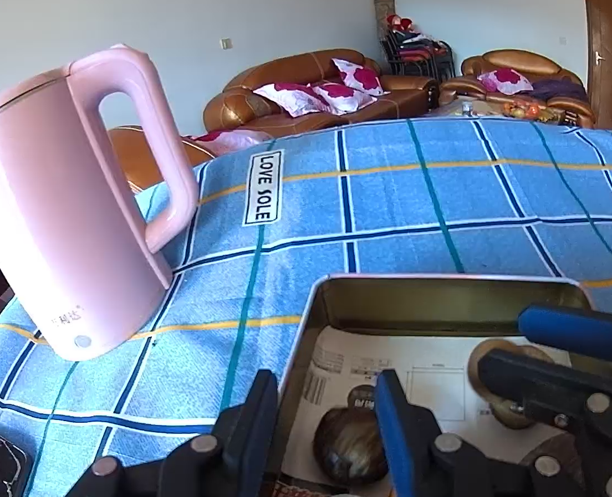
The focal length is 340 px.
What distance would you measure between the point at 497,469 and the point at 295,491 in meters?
0.10

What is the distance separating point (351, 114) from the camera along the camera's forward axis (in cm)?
220.8

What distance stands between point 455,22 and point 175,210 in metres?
4.36

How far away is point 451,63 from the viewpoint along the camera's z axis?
337.1 centimetres

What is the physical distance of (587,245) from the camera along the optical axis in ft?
0.71

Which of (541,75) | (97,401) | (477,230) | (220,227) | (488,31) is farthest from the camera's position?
(488,31)

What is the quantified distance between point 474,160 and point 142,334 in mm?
342

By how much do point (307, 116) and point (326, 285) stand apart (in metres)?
2.01

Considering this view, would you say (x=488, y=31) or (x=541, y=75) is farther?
(x=488, y=31)

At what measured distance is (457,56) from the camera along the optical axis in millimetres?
3342

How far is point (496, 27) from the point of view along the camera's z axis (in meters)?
2.81

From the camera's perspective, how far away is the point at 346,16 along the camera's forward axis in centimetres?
315.4

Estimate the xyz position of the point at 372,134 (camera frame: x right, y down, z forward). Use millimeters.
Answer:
(69, -124, 347)

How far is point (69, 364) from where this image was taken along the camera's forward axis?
0.22 m

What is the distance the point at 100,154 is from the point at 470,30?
14.184ft

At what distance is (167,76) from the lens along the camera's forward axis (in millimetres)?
2004

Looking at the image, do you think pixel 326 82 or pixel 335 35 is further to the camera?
pixel 335 35

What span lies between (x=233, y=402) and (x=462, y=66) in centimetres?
403.5

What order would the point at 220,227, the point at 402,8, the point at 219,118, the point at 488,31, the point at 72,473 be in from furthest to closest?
1. the point at 402,8
2. the point at 488,31
3. the point at 219,118
4. the point at 220,227
5. the point at 72,473

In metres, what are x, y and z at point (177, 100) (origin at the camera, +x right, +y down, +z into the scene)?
(-0.908, -1.071, 2.128)

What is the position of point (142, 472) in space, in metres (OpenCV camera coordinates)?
(-0.043, 0.054, 0.064)

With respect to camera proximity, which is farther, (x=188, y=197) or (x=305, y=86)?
(x=305, y=86)

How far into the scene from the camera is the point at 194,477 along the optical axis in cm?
6.1
